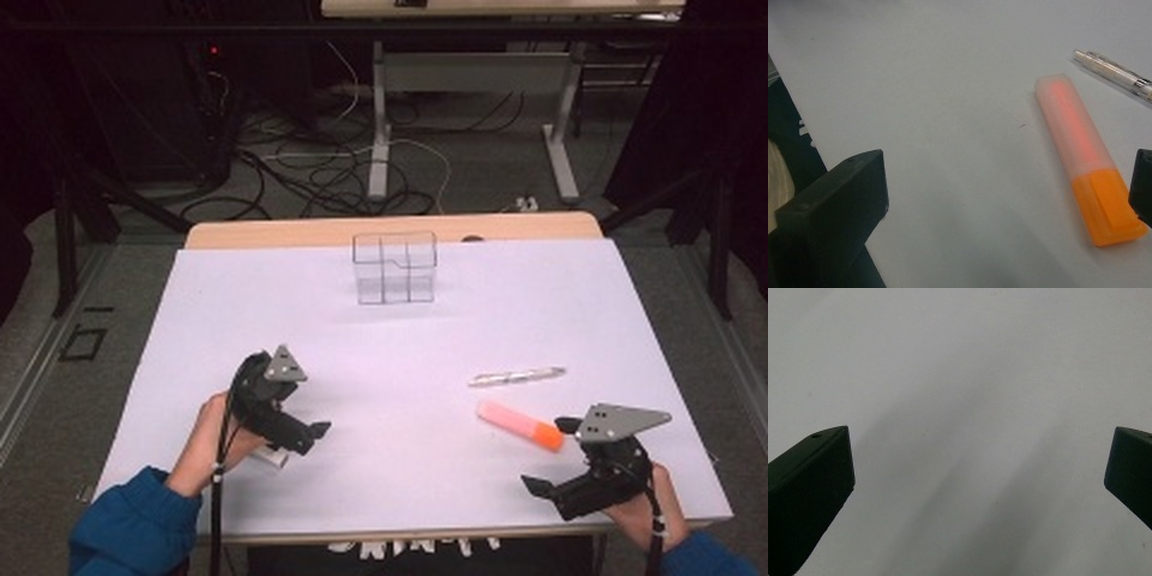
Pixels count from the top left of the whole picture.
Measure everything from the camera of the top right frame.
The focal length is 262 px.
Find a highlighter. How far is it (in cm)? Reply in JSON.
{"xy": [1084, 157], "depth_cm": 15.1}
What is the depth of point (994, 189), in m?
0.158
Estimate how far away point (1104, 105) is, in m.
0.189
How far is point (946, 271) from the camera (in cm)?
13.5
